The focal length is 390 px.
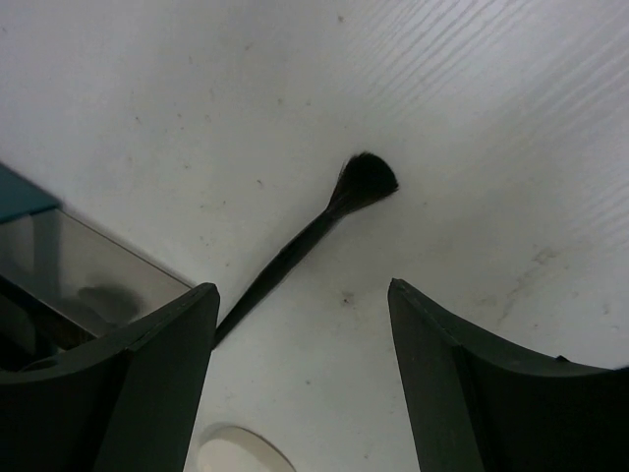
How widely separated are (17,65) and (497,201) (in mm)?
297

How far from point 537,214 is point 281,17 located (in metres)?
0.142

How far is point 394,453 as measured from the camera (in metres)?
0.243

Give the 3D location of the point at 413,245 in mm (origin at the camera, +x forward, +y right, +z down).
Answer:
(189, 47, 3)

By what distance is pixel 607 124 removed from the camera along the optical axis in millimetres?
143

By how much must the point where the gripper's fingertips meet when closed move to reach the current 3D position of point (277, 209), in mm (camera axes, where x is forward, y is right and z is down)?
(62, -16, -35)

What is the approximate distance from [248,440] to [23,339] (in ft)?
0.795

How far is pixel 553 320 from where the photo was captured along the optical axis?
17.6 centimetres

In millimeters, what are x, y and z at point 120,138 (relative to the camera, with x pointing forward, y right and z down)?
(236, -120, -62)

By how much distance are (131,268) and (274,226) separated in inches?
4.97

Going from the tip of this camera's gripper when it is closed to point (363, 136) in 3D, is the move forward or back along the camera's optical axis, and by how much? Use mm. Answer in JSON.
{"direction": "forward", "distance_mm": 31}

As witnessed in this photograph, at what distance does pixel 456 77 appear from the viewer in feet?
0.515

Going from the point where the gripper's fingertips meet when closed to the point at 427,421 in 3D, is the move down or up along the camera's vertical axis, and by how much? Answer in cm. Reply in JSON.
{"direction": "down", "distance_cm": 2.7}

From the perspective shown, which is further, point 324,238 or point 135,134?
point 135,134

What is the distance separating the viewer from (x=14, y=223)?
266 millimetres

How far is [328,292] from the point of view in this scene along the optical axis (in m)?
0.218

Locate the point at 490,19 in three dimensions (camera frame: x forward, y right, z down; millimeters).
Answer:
(146, 66, -83)

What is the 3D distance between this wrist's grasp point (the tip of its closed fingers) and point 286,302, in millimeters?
86

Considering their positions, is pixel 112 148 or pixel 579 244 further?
pixel 112 148

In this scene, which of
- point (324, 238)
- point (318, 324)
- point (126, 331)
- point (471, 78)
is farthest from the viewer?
point (318, 324)

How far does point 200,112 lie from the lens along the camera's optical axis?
208 mm

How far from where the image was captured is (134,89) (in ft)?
0.719

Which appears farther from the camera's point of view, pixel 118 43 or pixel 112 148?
pixel 112 148

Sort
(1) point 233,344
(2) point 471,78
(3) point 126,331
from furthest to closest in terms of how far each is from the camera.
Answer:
(1) point 233,344
(2) point 471,78
(3) point 126,331

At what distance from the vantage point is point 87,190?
0.263 metres

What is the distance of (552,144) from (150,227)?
0.228 metres

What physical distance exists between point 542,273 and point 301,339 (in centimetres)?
13.7
